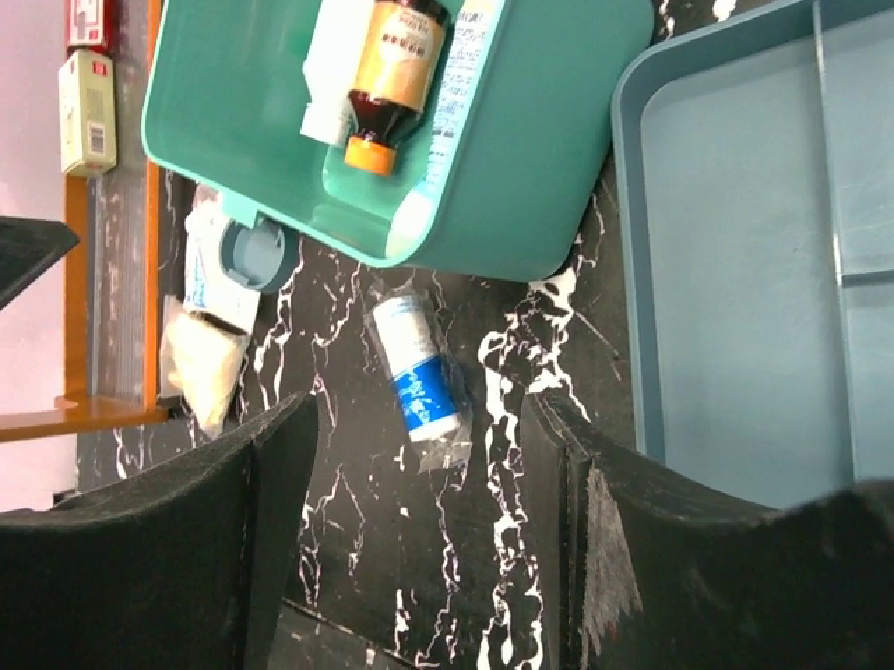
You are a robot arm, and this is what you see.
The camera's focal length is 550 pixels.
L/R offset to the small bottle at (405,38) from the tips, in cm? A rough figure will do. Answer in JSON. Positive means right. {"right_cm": -1}
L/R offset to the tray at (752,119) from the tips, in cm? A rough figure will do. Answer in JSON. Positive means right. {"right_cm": 14}
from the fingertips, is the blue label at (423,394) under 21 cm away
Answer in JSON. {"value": true}
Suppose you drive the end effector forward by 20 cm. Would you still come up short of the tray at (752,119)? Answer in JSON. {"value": false}
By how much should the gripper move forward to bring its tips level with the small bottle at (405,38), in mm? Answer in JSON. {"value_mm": 232}
